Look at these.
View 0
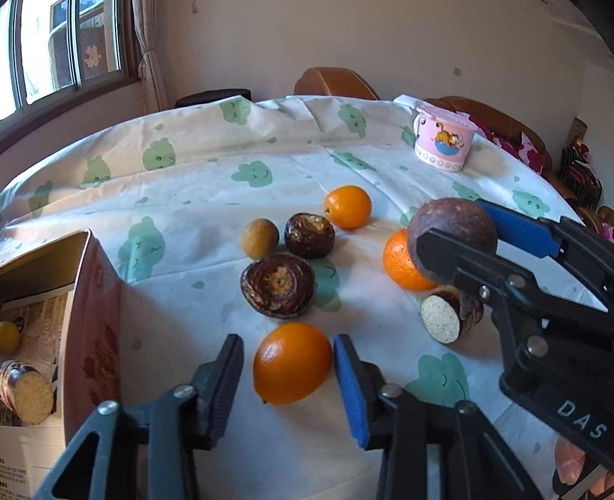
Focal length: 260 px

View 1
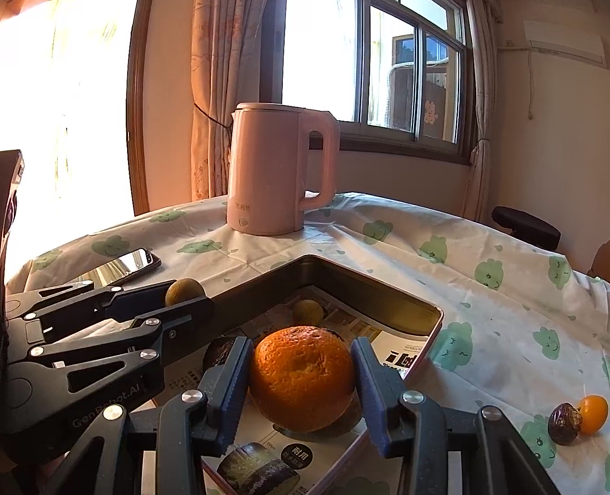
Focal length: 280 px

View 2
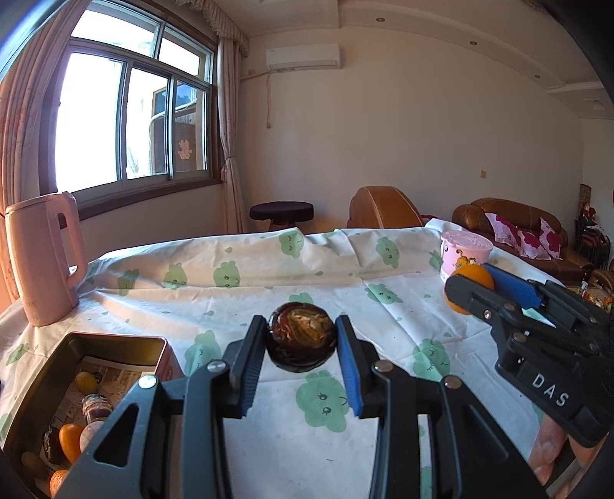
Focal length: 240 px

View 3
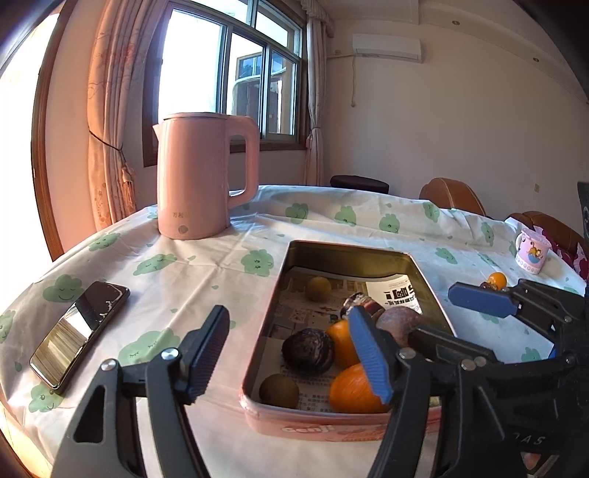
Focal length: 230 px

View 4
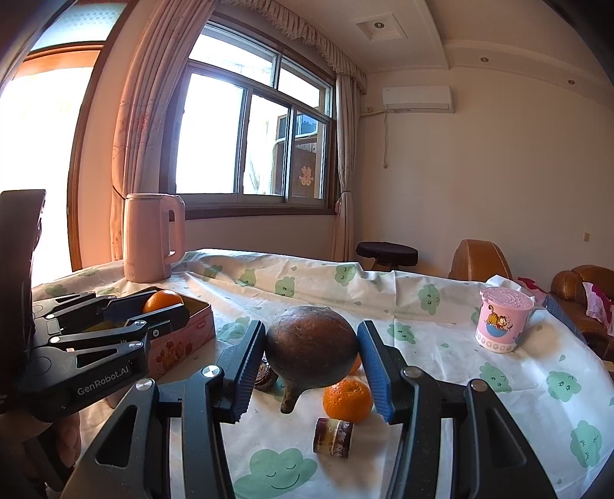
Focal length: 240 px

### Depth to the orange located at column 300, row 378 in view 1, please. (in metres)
About 0.092 m

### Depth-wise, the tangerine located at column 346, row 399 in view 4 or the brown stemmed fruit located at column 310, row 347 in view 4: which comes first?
The brown stemmed fruit

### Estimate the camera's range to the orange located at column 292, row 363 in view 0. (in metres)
About 0.096 m

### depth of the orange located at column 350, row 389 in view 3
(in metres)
About 0.110 m

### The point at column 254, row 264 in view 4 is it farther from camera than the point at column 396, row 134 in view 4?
No

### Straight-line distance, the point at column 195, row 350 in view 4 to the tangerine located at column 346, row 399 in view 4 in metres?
About 0.203 m

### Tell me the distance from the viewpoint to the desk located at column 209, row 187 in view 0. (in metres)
About 0.253 m

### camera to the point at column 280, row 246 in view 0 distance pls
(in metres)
About 0.188 m

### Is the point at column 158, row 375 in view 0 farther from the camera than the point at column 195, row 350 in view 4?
No

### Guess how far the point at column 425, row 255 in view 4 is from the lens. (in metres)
About 2.290 m

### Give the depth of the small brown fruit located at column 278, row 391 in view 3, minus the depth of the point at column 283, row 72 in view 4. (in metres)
-1.567 m

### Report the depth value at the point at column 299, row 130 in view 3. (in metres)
About 2.116 m

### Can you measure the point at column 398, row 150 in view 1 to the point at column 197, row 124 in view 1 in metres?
About 1.146 m

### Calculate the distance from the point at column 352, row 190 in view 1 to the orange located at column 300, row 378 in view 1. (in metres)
About 1.439 m

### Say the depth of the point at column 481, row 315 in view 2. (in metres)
About 0.095 m

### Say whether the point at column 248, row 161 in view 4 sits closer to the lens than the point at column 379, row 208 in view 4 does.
Yes

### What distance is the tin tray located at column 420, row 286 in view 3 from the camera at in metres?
About 0.206 m

